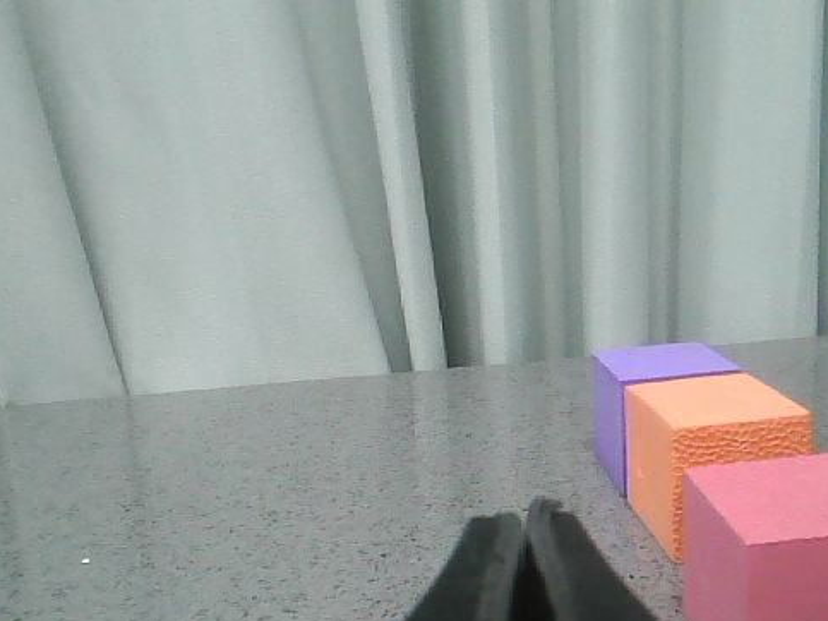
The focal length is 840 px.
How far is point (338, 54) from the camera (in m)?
0.620
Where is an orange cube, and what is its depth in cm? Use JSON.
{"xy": [717, 419], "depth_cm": 33.9}
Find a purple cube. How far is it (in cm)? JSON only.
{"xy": [638, 364], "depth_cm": 42.6}
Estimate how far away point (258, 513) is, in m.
0.422
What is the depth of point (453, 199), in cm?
67.5
